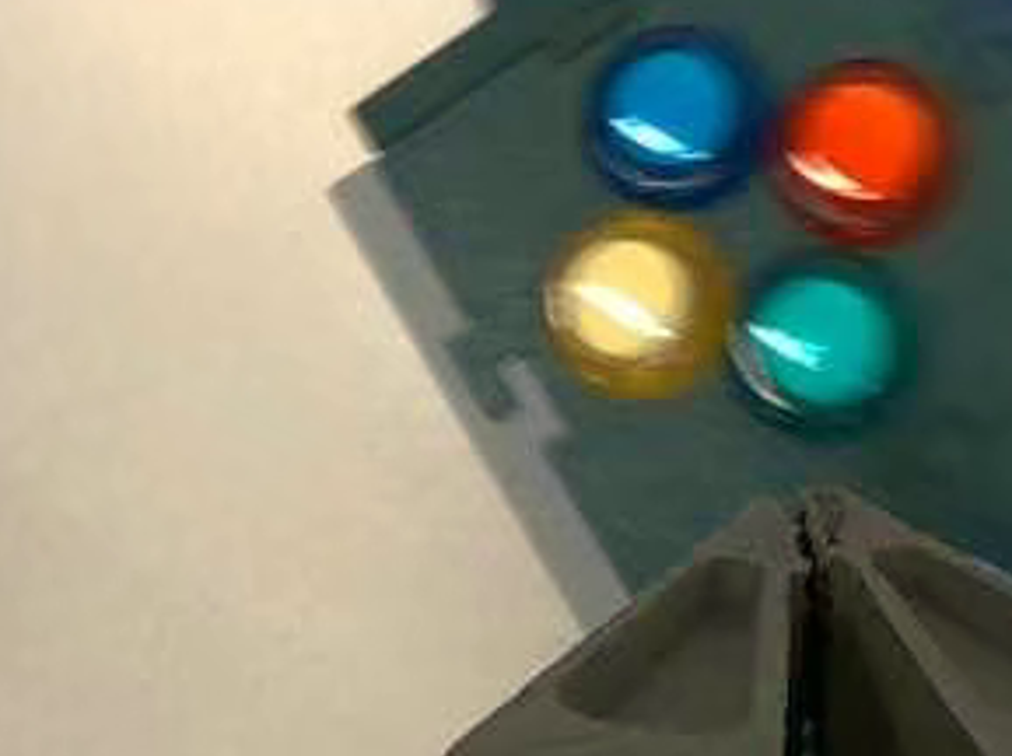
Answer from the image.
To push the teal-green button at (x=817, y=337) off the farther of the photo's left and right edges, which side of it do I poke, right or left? Right.
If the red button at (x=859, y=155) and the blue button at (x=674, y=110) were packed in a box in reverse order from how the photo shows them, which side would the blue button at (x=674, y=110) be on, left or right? Right.
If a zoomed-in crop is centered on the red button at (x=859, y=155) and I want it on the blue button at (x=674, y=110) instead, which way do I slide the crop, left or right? Left.
